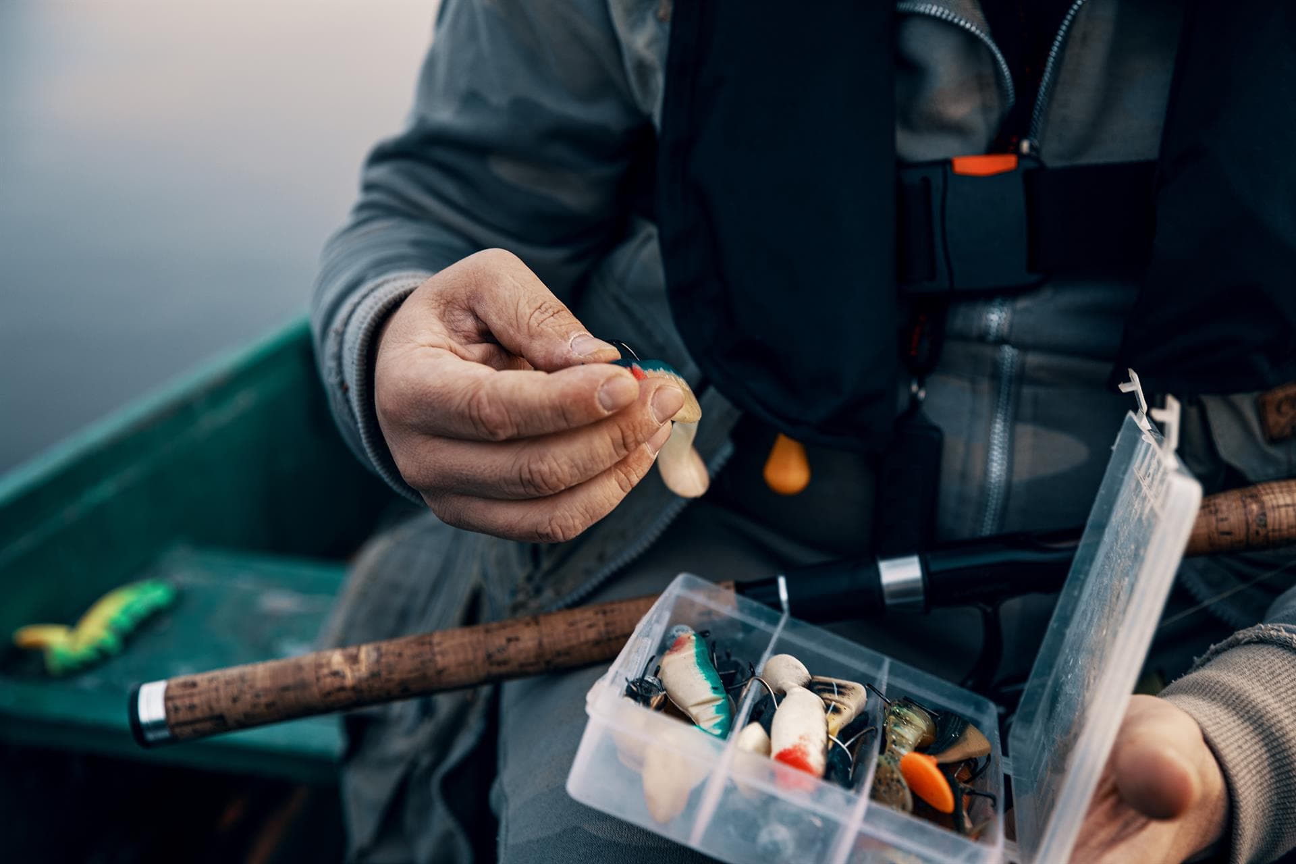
The teal and white lure near (682, 432) is approximately 22 mm in width.
The width of the black buckle is 58 mm.
